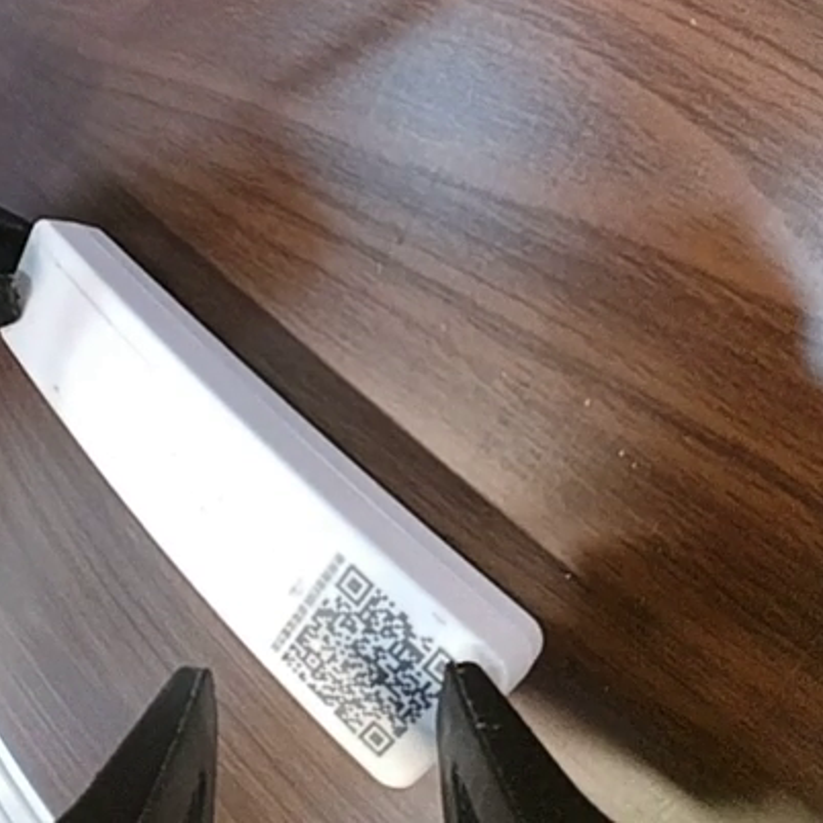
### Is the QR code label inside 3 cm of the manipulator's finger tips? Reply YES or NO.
YES

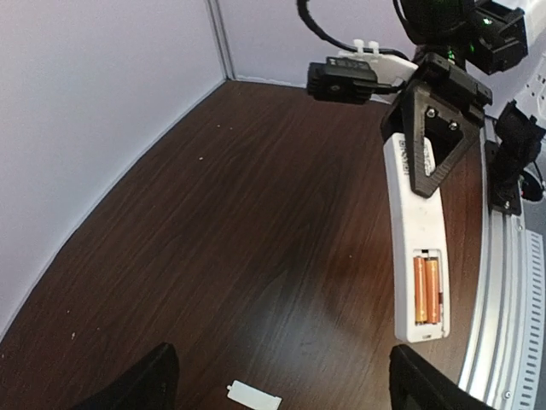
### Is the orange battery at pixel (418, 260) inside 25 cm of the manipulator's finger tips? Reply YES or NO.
YES

